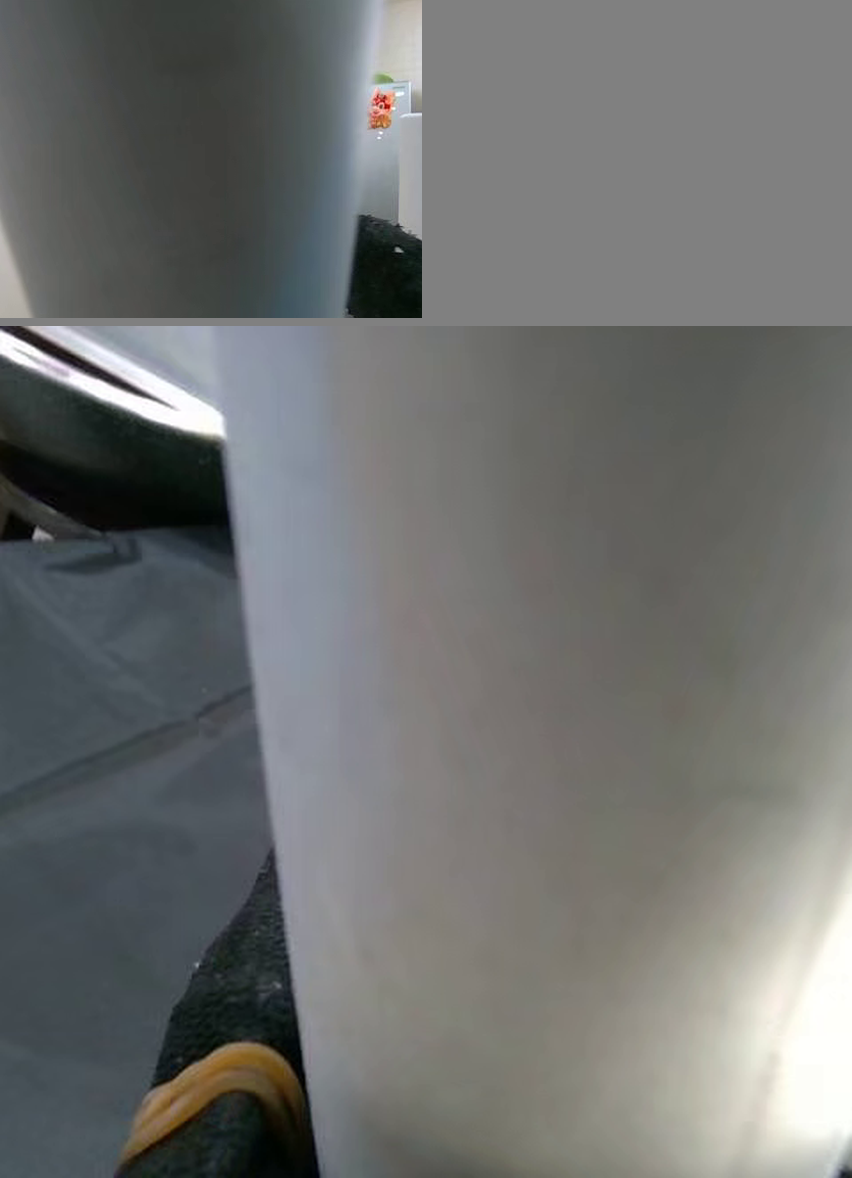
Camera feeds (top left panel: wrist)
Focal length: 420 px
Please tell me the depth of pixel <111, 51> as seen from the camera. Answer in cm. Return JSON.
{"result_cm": 5.1}
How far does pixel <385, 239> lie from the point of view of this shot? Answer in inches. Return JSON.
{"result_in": 2.9}
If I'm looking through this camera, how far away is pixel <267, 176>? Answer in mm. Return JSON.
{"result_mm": 56}
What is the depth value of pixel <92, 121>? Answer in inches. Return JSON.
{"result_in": 2.1}
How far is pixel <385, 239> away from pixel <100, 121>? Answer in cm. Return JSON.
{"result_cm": 5.3}
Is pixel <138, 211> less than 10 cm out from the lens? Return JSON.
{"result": true}
